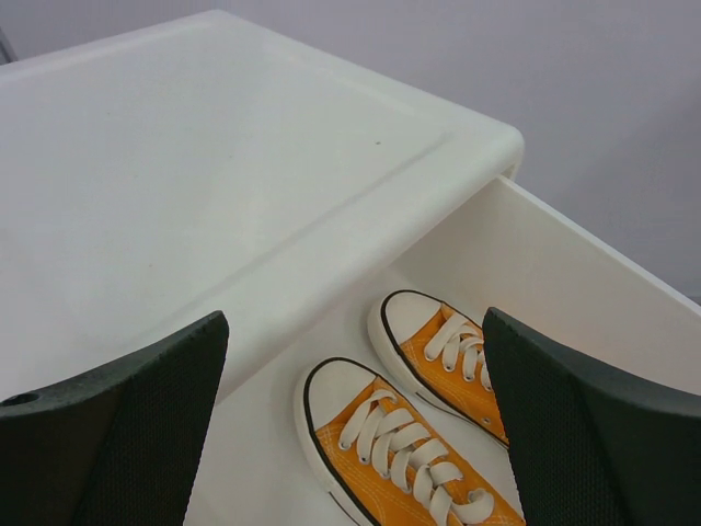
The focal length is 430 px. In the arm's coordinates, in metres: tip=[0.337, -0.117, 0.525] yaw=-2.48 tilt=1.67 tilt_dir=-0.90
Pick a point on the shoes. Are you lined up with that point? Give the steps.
Shoes: at (411, 477)
Going straight down, the gripper lands at: (346, 505)
Error right in the picture ≈ 0.042 m
Error up in the picture ≈ 0.007 m
Picture right, in the arm's axes = (cos(yaw), sin(yaw)) = (cos(-2.48), sin(-2.48)) = (-0.789, -0.614)
Picture up, in the arm's axes = (-sin(yaw), cos(yaw)) = (0.614, -0.789)
Move = error right · picture right + error up · picture up = 0.042 · (-0.789, -0.614) + 0.007 · (0.614, -0.789) = (-0.029, -0.031) m
Goal = tip + move = (0.337, -0.117) + (-0.029, -0.031) = (0.308, -0.148) m
Distance to move = √((-0.029)² + (-0.031)²) = 0.042 m
Lined up (within 0.02 m)? 0.042 ≥ 0.02, so no
